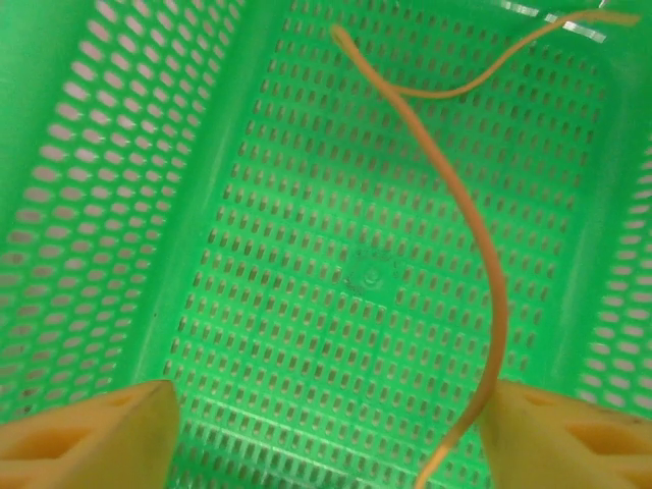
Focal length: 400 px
Input: is the point at <5, 305> more distant from the lens than the green basket near <255, 306>
Output: no
Input: Estimate how far from the lens the point at <492, 66> is. In cm, please. Leave out the unit.
Output: 20.0
Input: Straight-line distance, the point at <519, 147> to the green basket near <255, 306> (cm)? Leave out the unit.
Output: 15.2
